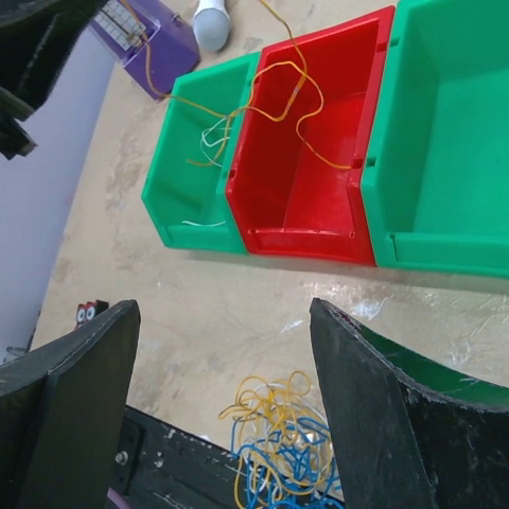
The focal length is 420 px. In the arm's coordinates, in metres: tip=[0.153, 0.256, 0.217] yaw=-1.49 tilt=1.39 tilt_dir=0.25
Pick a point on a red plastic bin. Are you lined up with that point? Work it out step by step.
Red plastic bin: at (296, 206)
Spot straight below the gripper: (421, 380)
Offset right in the picture: about -0.077 m
Offset up in the picture: about 0.167 m
Picture right, in the arm's axes = (cos(yaw), sin(yaw)) = (cos(-1.49), sin(-1.49)) = (0.081, -0.997)
Picture up, in the arm's axes = (-sin(yaw), cos(yaw)) = (0.997, 0.081)
Move = offset right * picture right + offset up * picture up = -0.077 * (0.081, -0.997) + 0.167 * (0.997, 0.081) = (0.160, 0.090) m
Target = tip + move = (0.153, 0.256) + (0.160, 0.090) = (0.313, 0.346) m
Length of the move = sqrt(0.160^2 + 0.090^2) = 0.184 m
Lined up (within 0.02 m)? 0.184 >= 0.02, so no
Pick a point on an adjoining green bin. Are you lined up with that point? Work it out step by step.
Adjoining green bin: at (182, 195)
Spot straight below the gripper: (421, 380)
Offset right in the picture: about -0.194 m
Offset up in the picture: about 0.213 m
Picture right, in the arm's axes = (cos(yaw), sin(yaw)) = (cos(-1.49), sin(-1.49)) = (0.081, -0.997)
Picture up, in the arm's axes = (-sin(yaw), cos(yaw)) = (0.997, 0.081)
Move = offset right * picture right + offset up * picture up = -0.194 * (0.081, -0.997) + 0.213 * (0.997, 0.081) = (0.197, 0.211) m
Target = tip + move = (0.153, 0.256) + (0.197, 0.211) = (0.350, 0.467) m
Length of the move = sqrt(0.197^2 + 0.211^2) = 0.289 m
Lined up (within 0.02 m)? 0.289 >= 0.02, so no
